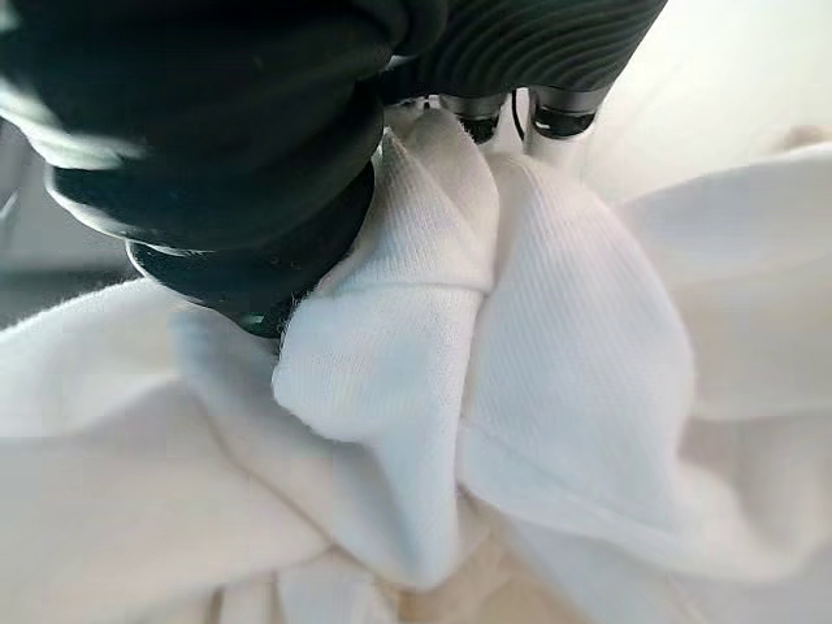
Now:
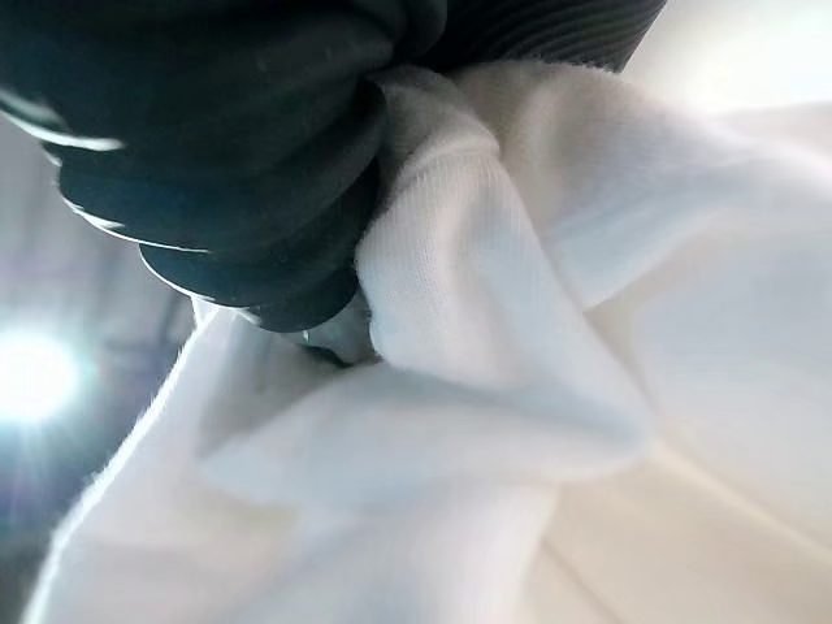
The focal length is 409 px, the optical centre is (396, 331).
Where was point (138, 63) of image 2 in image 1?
on the gripper
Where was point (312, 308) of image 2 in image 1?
moved
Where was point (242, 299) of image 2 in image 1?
on the gripper
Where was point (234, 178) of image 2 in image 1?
on the gripper
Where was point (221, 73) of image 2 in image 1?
on the gripper
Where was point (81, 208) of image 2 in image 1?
on the gripper
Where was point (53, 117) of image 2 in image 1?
on the gripper
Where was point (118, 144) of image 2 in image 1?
on the gripper
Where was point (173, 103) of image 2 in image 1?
on the gripper
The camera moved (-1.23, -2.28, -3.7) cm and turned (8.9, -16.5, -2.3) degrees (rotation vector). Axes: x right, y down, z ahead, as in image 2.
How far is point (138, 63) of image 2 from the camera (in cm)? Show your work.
Same point in image 1: it moves with the camera, so can't triangulate
Depth ≈ 4.2 cm
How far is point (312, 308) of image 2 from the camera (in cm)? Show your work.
Same point in image 1: it moved, so can't triangulate
Depth ≈ 7.4 cm
